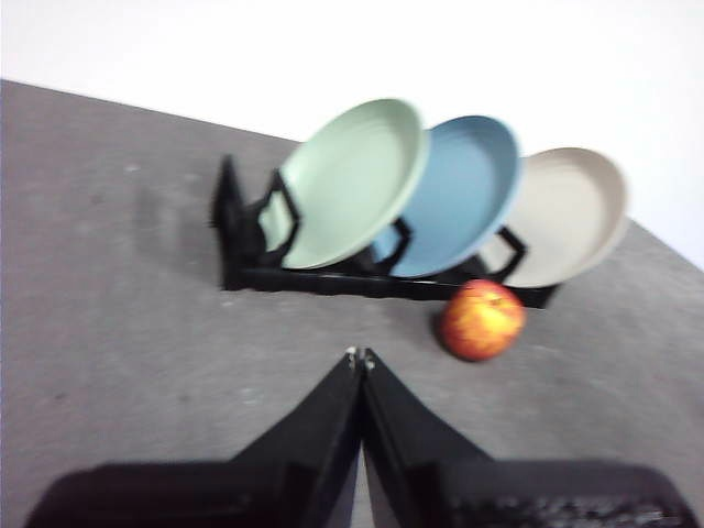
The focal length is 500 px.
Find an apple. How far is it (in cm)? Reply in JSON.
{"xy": [482, 319], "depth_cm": 44.7}
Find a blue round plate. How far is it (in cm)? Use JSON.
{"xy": [458, 206], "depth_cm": 51.8}
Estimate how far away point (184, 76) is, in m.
0.734
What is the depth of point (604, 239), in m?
0.547
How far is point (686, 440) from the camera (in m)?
0.488
